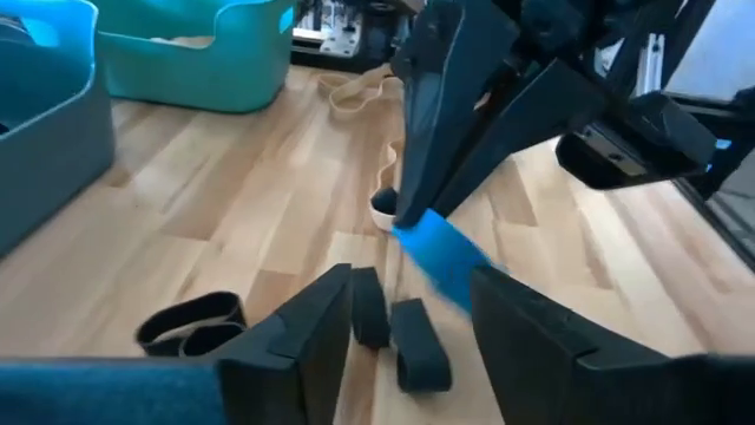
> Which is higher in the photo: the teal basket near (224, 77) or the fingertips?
the teal basket near (224, 77)
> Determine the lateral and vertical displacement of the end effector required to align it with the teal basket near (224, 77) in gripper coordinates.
left: 166 mm; up: 56 mm
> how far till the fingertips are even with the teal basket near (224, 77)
307 mm
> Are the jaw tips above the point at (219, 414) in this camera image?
yes
